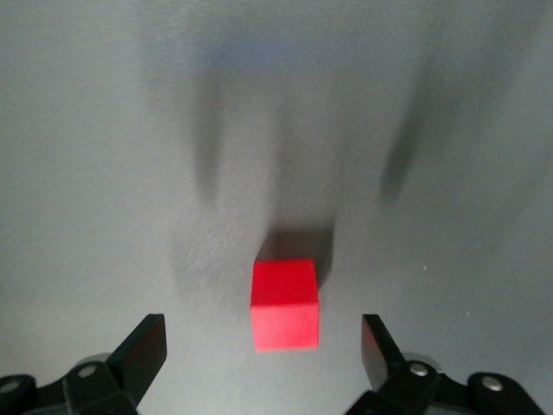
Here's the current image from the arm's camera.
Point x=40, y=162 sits 0.16m from the camera.
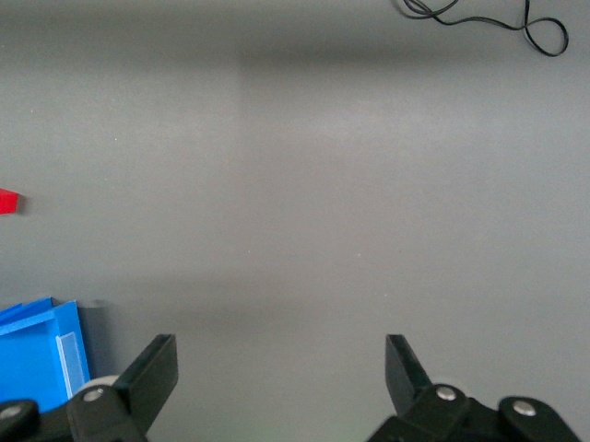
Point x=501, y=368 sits 0.64m from the camera.
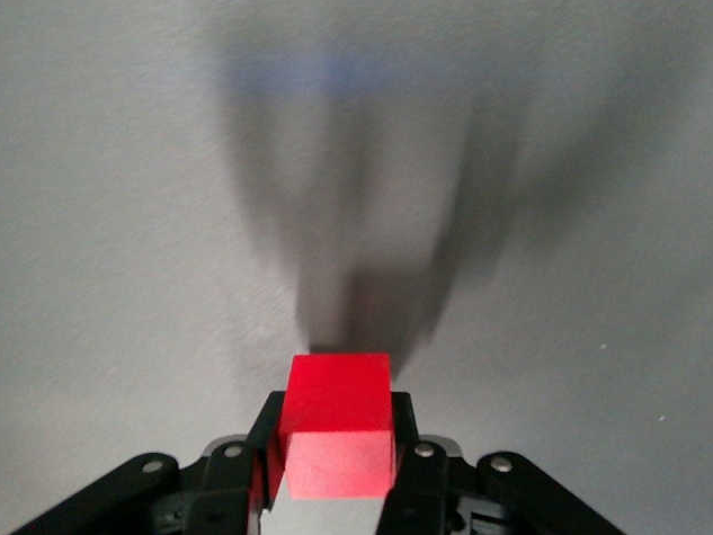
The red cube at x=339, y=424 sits 0.13m from the camera.
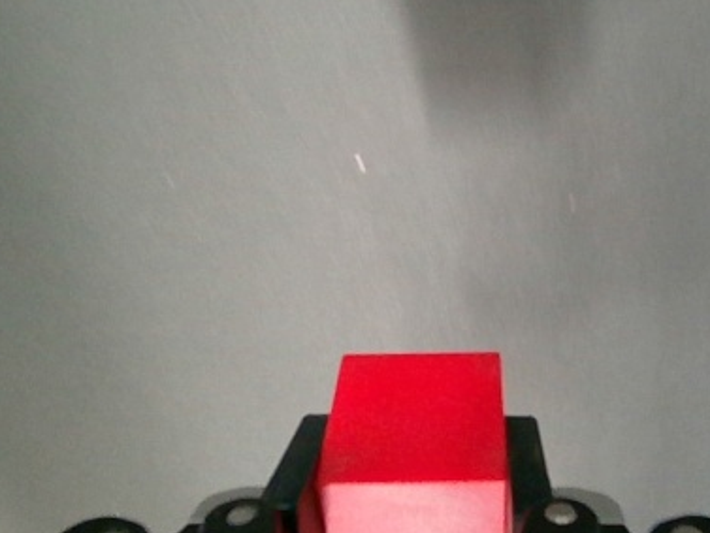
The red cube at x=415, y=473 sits 0.13m from the camera.
